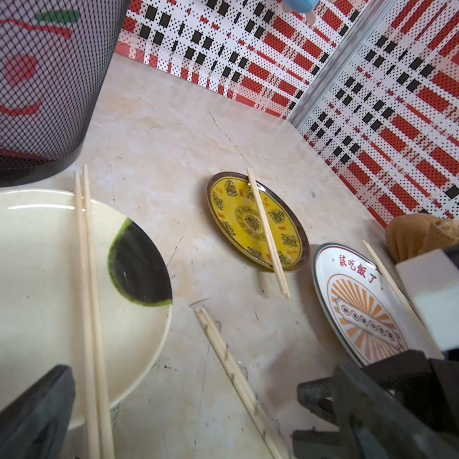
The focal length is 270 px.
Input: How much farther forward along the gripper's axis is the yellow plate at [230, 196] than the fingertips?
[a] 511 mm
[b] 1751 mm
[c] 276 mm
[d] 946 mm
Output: c
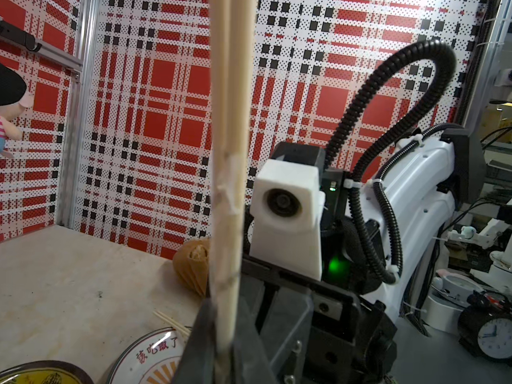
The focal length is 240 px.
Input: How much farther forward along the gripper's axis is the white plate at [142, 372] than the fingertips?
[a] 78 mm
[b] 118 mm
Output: b
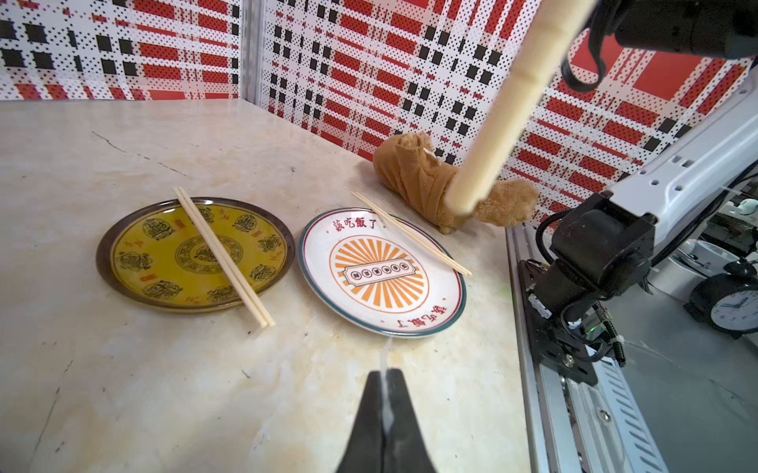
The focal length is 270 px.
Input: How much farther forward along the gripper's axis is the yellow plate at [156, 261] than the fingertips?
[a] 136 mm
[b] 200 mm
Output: a
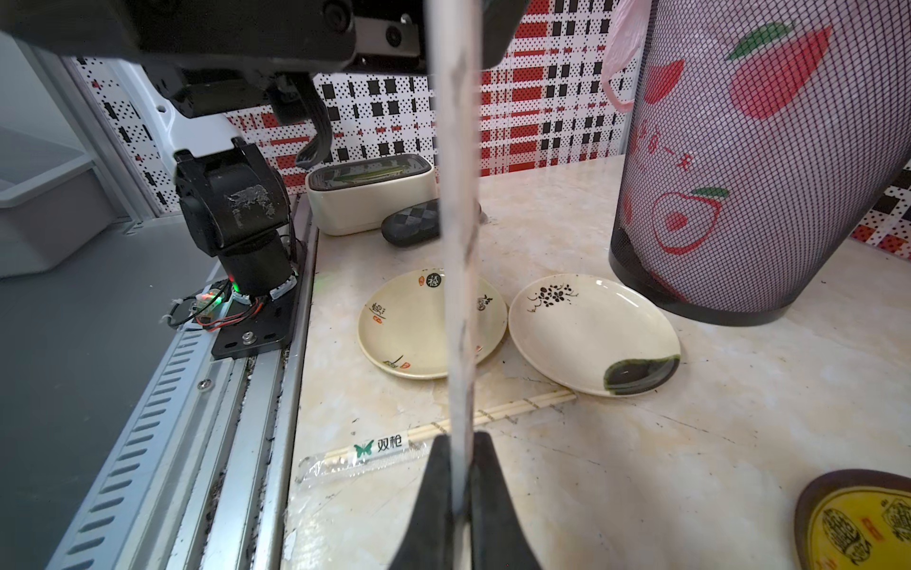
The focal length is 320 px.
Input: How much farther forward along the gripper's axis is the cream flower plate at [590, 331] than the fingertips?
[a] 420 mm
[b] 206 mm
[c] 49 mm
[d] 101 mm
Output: b
